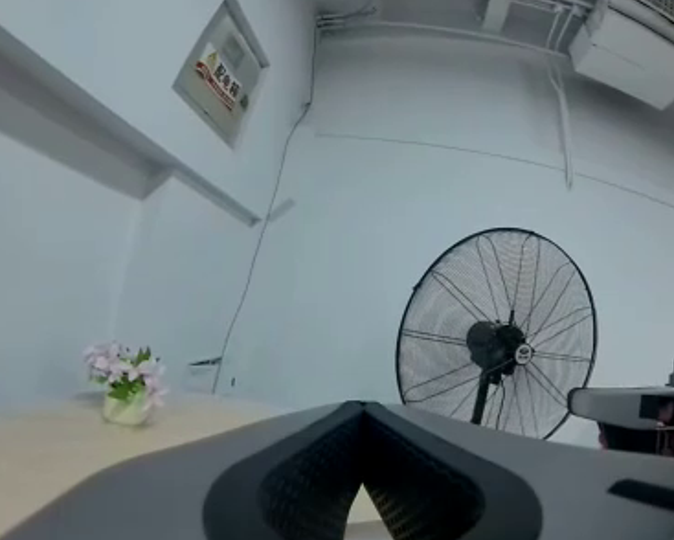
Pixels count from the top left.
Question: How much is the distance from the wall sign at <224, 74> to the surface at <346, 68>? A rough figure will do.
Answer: 111 cm

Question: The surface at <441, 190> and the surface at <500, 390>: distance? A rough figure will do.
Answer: 117 cm

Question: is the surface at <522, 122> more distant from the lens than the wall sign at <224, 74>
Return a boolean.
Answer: true

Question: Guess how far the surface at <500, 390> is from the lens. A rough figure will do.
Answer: 85 cm

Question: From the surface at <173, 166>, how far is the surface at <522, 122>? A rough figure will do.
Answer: 205 cm

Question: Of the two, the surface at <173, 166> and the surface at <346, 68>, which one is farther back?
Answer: the surface at <346, 68>

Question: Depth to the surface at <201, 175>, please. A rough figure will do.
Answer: 106 cm

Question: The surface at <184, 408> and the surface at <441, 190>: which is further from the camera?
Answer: the surface at <441, 190>

